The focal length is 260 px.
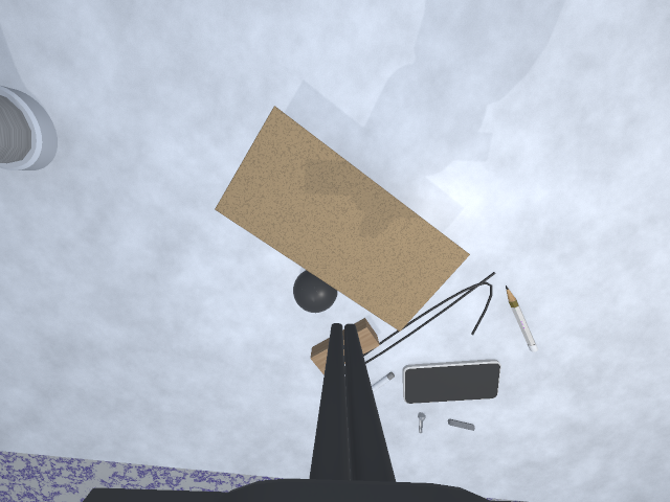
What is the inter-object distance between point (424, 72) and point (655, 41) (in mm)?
242

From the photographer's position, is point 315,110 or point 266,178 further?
point 315,110

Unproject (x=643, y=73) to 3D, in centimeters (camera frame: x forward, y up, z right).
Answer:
(28.3, 19.3, 33.6)

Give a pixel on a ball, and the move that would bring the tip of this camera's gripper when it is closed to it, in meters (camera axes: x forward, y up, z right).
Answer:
[313,293], offset (0.147, -0.001, -0.030)

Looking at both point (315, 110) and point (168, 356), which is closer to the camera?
point (315, 110)

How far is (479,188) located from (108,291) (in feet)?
1.698

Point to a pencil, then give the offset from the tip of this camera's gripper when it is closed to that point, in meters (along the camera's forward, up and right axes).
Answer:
(521, 321), offset (0.206, -0.050, 0.255)

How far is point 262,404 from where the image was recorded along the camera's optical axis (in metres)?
0.420

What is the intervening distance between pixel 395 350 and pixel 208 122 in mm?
391

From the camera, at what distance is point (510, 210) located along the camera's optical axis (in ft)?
1.071

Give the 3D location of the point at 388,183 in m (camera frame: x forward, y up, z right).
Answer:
(0.319, 0.083, 0.066)

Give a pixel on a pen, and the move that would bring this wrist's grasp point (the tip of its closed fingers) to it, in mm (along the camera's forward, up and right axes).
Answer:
[382,381], offset (241, -150, 68)

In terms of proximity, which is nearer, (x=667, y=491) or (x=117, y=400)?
(x=117, y=400)

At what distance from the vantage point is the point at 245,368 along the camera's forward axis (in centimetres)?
40.0

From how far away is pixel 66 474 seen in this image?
1.752m

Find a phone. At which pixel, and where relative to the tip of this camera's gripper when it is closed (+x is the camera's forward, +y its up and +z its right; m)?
(451,381), offset (0.238, -0.149, 0.172)

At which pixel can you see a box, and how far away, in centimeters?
(337, 223), 24.0 centimeters

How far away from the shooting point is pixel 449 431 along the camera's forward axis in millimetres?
432

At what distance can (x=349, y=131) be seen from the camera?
0.303 m

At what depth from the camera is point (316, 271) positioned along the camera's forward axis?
0.833 feet

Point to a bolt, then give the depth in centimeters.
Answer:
(421, 418), 41.1 centimeters

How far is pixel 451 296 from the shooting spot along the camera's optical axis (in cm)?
35.9

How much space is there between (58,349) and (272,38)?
0.532 m
